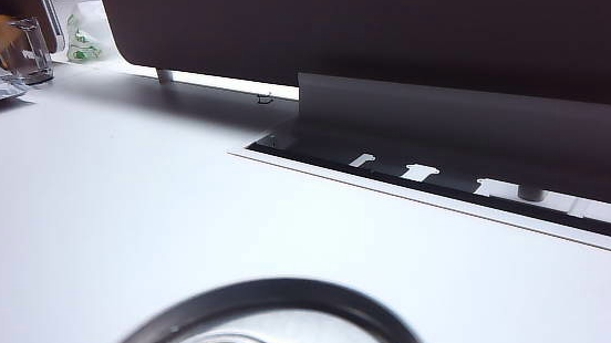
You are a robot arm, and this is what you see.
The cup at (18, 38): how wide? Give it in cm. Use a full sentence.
The cup at (18, 38) has a width of 7.6 cm.
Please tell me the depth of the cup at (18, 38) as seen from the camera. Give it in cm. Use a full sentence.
Seen from the camera, the cup at (18, 38) lies at a depth of 82.3 cm.
